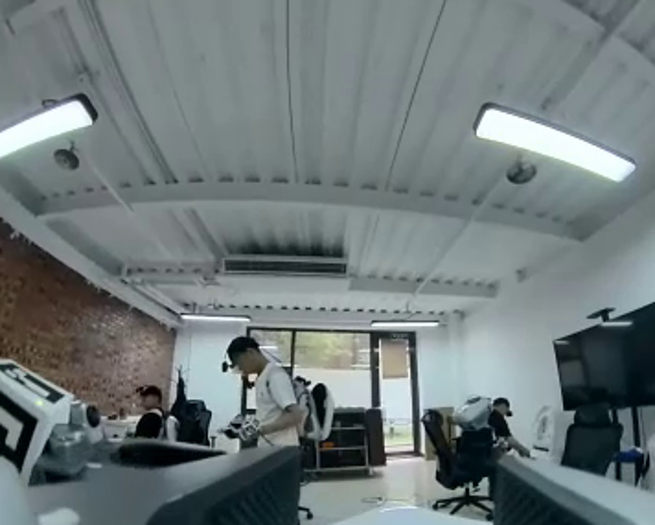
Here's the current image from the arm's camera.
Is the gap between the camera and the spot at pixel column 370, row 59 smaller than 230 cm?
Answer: yes
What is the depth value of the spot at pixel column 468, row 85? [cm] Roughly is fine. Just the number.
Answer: 171
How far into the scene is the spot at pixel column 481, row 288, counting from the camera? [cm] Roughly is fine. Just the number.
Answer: 406
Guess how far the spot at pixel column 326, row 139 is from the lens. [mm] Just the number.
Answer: 2369
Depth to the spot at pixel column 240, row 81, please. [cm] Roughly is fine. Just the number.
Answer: 198
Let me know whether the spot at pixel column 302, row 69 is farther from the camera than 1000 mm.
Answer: yes
